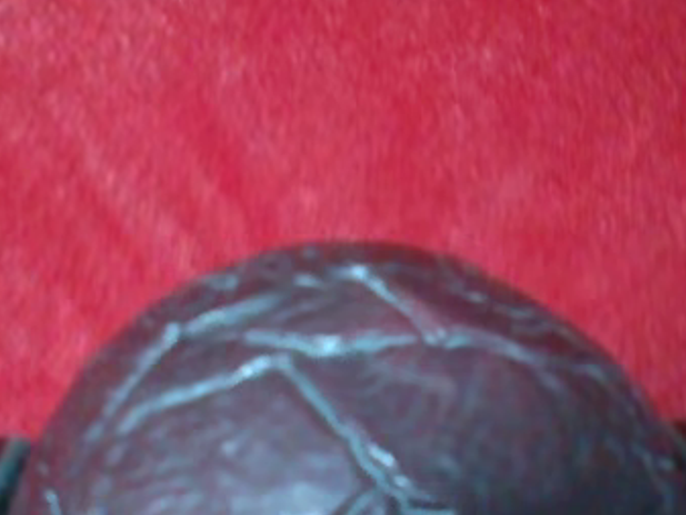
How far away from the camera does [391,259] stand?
10.0cm

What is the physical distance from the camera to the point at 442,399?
0.287 feet

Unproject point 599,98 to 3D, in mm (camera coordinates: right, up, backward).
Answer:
(49, 30, -237)

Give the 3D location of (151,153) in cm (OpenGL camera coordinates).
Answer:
(-3.7, 2.0, -23.6)

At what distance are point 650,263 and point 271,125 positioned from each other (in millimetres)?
79

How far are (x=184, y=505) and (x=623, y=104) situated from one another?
0.565 ft

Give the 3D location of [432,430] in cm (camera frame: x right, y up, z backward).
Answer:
(0.6, -1.2, -8.6)

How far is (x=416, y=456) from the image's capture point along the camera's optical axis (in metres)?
0.084

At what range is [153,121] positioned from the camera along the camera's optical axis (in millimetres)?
234

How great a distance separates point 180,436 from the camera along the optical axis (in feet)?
0.286

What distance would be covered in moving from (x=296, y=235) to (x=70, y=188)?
45 millimetres

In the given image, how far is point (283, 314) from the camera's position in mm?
94

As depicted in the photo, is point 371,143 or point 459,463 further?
point 371,143

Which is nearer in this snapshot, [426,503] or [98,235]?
[426,503]

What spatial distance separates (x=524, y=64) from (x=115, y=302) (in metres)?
0.092

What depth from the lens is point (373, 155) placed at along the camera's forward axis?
0.237 metres

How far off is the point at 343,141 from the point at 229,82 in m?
0.025

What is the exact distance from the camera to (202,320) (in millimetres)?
95

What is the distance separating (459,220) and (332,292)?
0.148m

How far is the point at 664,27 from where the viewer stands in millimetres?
234

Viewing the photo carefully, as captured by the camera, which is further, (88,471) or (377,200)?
(377,200)
